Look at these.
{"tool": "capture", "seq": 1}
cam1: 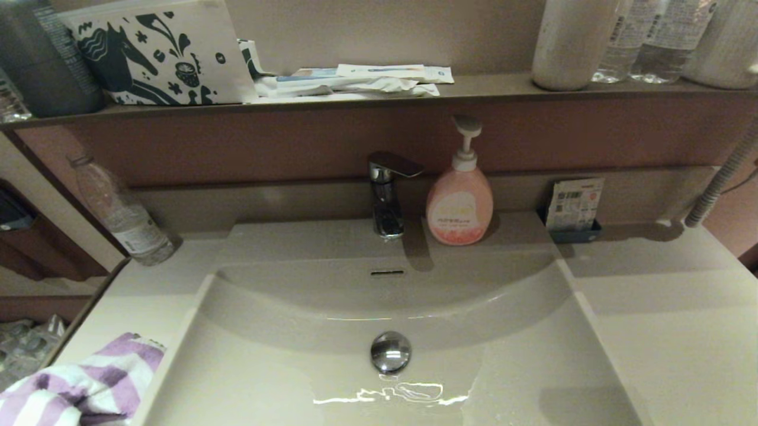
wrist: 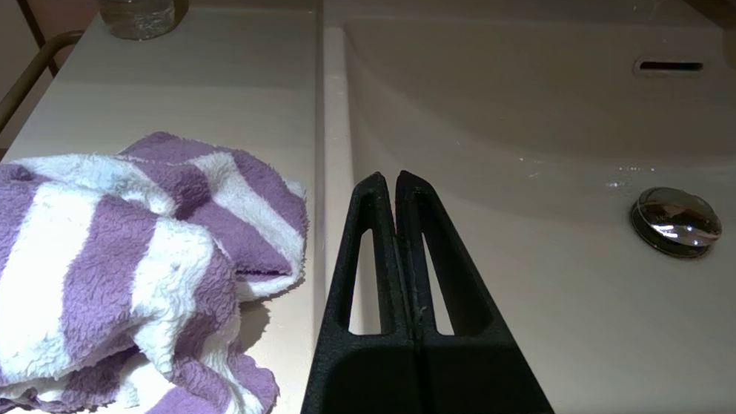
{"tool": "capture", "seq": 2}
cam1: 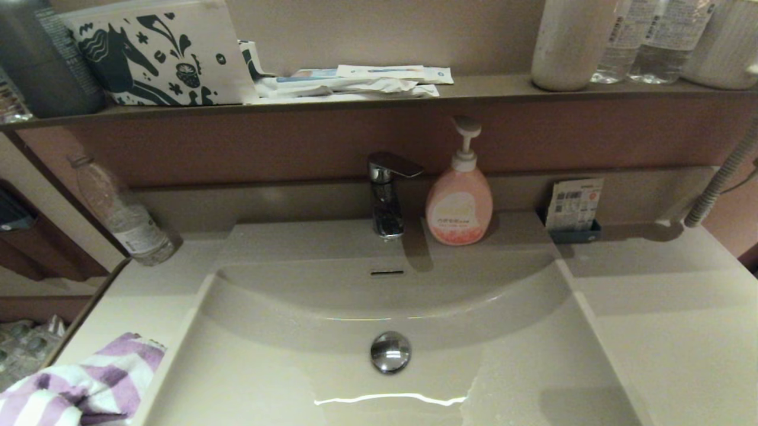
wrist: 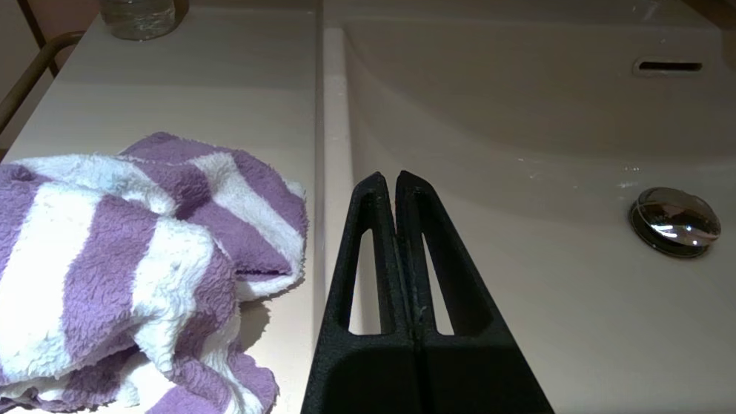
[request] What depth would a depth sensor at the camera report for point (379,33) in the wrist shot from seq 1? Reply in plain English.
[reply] The distance from the camera to point (379,33) in the wrist shot from seq 1 comes out to 40.3 cm.
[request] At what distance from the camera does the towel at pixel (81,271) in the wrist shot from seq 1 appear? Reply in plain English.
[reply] The estimated depth of the towel at pixel (81,271) in the wrist shot from seq 1 from the camera is 17.8 cm.
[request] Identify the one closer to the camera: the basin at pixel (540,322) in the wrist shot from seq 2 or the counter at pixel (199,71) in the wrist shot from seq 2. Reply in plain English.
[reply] Of the basin at pixel (540,322) in the wrist shot from seq 2 and the counter at pixel (199,71) in the wrist shot from seq 2, nearest the camera position is the basin.
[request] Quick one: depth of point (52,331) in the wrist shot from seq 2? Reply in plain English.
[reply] From where the picture was taken, point (52,331) in the wrist shot from seq 2 is about 17.0 cm away.
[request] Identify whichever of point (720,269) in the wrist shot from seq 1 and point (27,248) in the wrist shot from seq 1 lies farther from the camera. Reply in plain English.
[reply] Comparing point (27,248) in the wrist shot from seq 1 and point (720,269) in the wrist shot from seq 1, the more distant object is point (720,269) in the wrist shot from seq 1.
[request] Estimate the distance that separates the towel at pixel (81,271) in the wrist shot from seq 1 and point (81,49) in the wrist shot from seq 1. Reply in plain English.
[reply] The 3D distance between the towel at pixel (81,271) in the wrist shot from seq 1 and point (81,49) in the wrist shot from seq 1 comes to 32.8 cm.
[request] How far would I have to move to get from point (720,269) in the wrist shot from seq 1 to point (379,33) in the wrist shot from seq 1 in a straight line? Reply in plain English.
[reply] Measured in 3D, the distance from point (720,269) in the wrist shot from seq 1 to point (379,33) in the wrist shot from seq 1 is 32.3 cm.
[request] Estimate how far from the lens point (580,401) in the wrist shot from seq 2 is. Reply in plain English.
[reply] Judging by eye, point (580,401) in the wrist shot from seq 2 is 28.4 cm from the camera.
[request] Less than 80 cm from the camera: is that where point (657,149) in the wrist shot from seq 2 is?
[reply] yes
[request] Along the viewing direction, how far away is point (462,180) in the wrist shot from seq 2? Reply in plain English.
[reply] The camera sees point (462,180) in the wrist shot from seq 2 at a depth of 40.4 cm.
